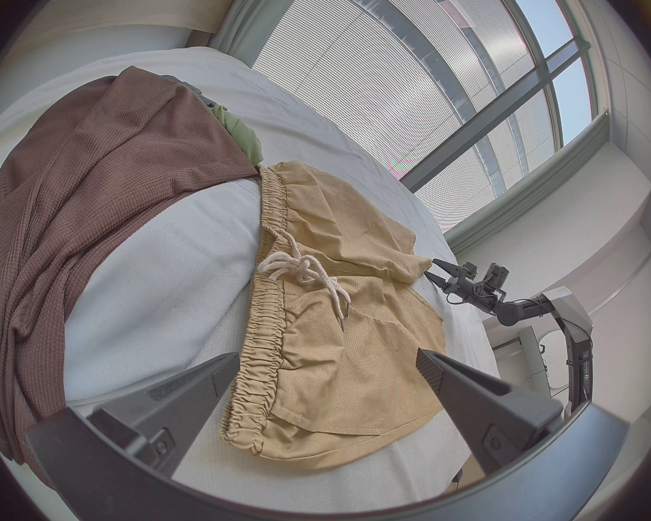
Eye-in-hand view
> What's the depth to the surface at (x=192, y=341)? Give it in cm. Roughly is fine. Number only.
11
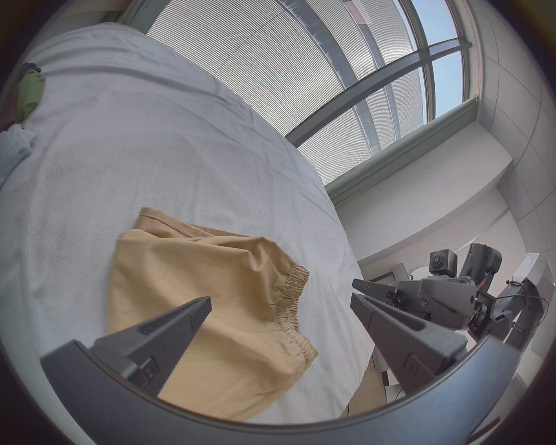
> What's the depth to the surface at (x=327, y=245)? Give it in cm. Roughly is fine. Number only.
57
